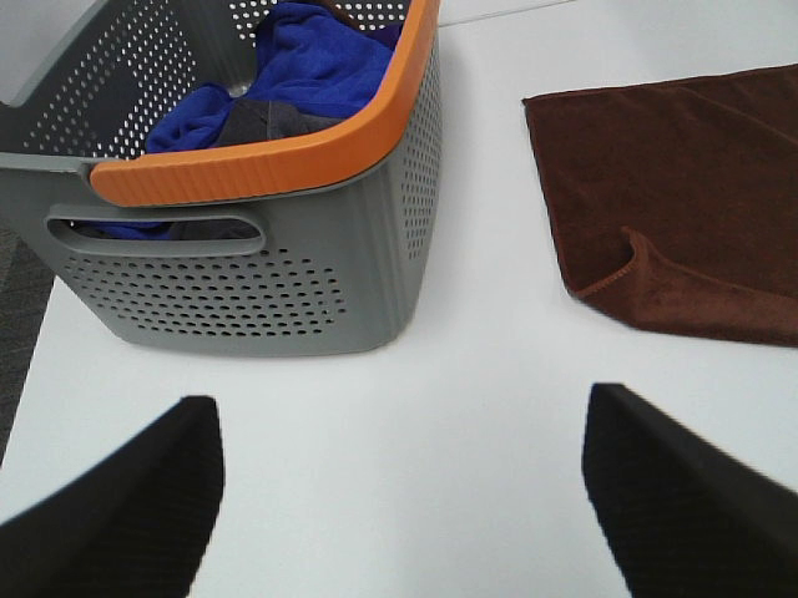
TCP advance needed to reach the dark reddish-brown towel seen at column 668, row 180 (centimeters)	38.1
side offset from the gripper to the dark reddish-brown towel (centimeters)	right 22.1
